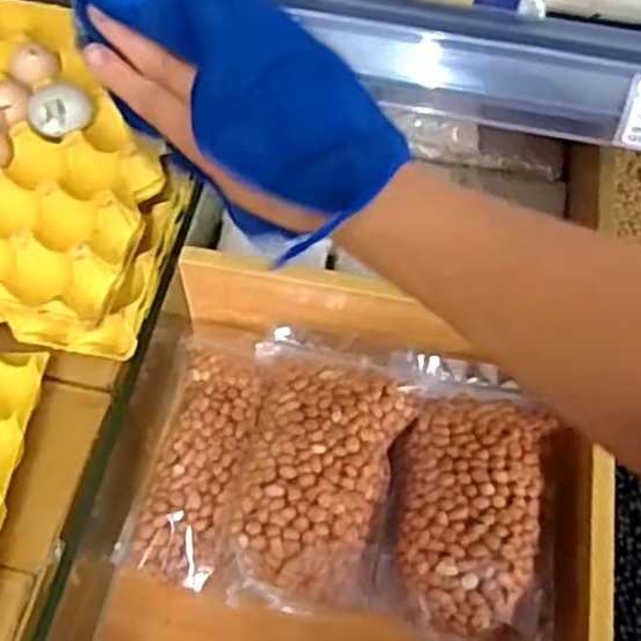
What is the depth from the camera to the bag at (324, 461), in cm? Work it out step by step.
Edge pixels: (348, 360), (276, 596)
Actual span across the line of sight ~ 17.6 cm
Span in pixels = sqrt((348 - 276)**2 + (596 - 360)**2) = 247 px
Focal length ~ 790 px
Distance = focal length * actual span / span in pixels = 790 * 17.6 / 247 = 56.3 cm
